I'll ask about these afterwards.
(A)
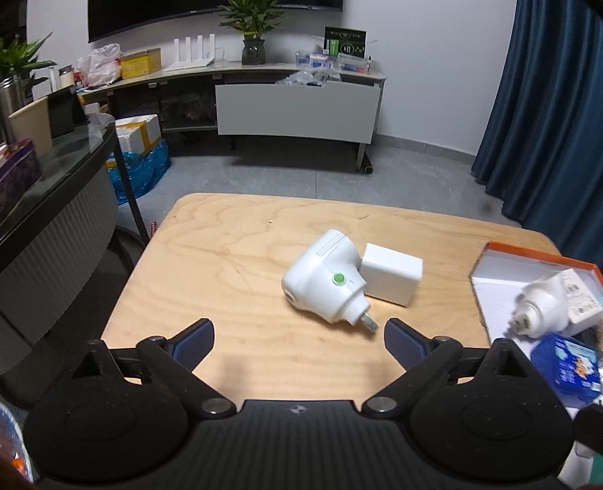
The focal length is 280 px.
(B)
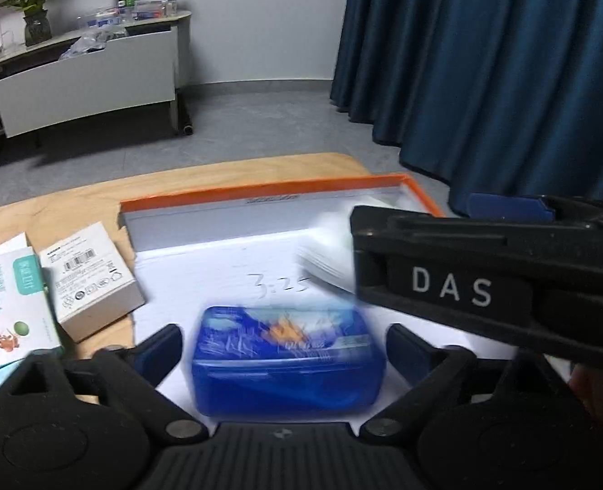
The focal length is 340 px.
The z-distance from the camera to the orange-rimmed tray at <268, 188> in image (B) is 23.7 centimeters.
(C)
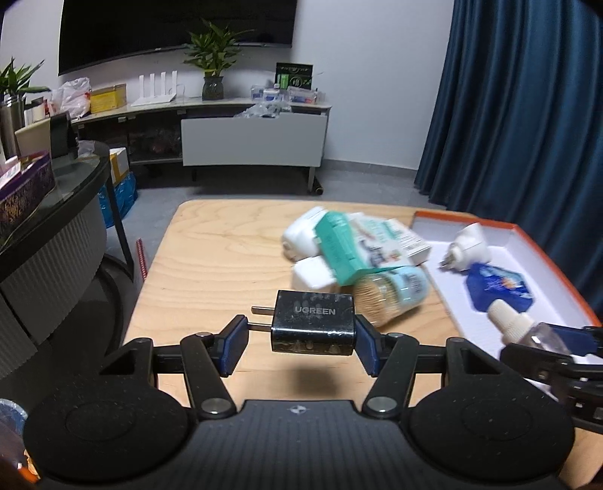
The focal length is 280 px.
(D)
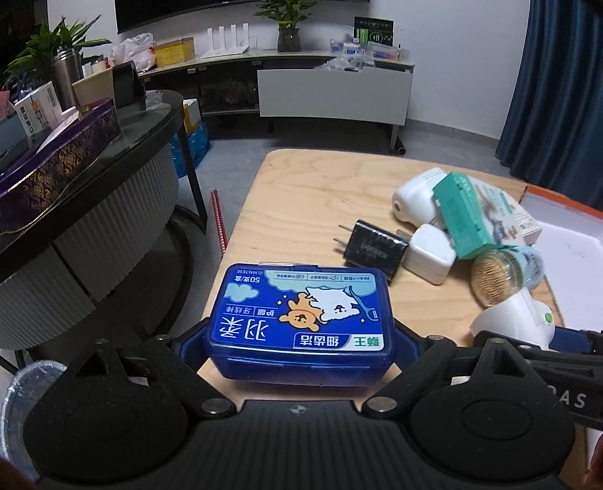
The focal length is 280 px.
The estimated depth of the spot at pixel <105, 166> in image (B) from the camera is 98.5 centimeters.
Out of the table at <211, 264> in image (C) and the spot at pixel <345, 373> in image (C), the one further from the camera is the table at <211, 264> in image (C).
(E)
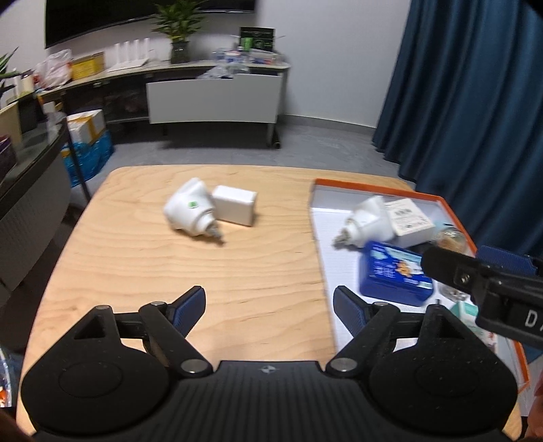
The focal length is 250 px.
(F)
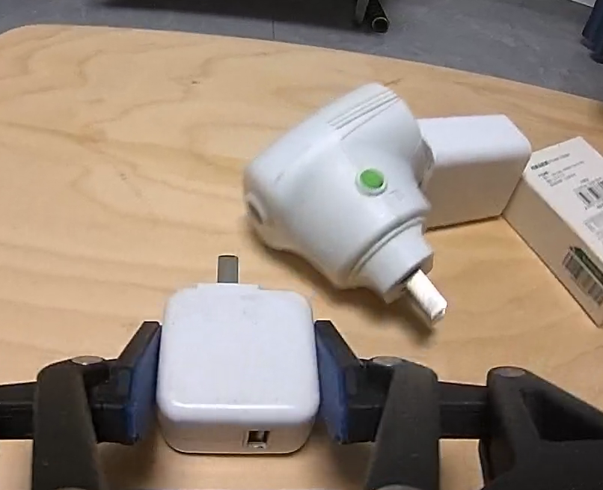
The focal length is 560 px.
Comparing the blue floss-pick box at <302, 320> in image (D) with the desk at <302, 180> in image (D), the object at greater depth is the desk.
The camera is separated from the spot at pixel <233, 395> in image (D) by 16.0 centimeters.
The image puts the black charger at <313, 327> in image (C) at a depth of 13.2 centimeters.
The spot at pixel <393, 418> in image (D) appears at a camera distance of 5.6 centimeters.
